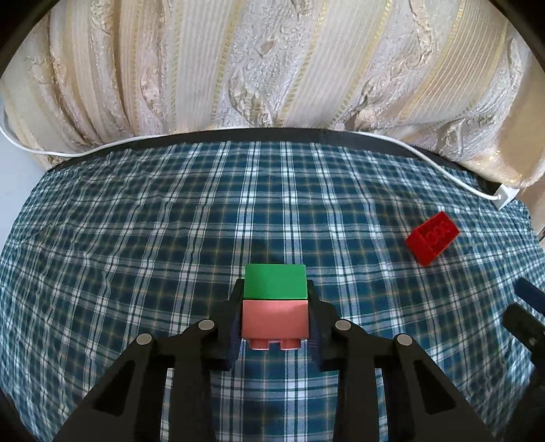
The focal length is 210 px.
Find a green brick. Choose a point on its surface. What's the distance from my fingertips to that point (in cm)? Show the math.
Where the fingertips would meet: pixel (272, 284), depth ≈ 13.1 cm
Green brick: pixel (265, 281), depth ≈ 10.0 cm
Ahead = object depth - fingertip depth = 10.0 - 13.1 = -3.1 cm
Right of the fingertips ≈ -0.3 cm
Down from the fingertips ≈ -1.0 cm
Distance = sqrt(ahead^2 + right^2 + down^2) = sqrt((-3.1)^2 + (-0.3)^2 + (-1.0)^2) = 3.3 cm
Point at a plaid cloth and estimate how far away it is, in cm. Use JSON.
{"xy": [123, 244], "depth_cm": 15.2}
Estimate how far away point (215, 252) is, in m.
0.153
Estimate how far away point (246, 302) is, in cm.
9.4
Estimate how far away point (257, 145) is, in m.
0.245
